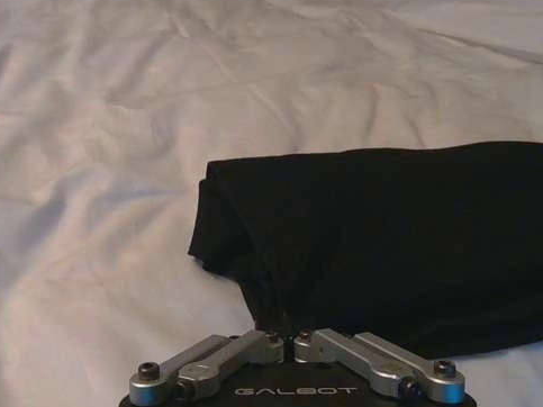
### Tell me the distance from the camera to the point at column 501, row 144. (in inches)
16.6 inches.

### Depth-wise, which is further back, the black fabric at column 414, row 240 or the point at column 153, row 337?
The black fabric at column 414, row 240.

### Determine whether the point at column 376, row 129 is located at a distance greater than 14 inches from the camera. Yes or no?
Yes.

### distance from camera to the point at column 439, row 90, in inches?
26.4 inches.

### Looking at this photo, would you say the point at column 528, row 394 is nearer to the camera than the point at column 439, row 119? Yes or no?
Yes.

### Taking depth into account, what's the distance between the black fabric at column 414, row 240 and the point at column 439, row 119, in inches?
12.6 inches.

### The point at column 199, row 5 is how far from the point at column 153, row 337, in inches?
40.7 inches.

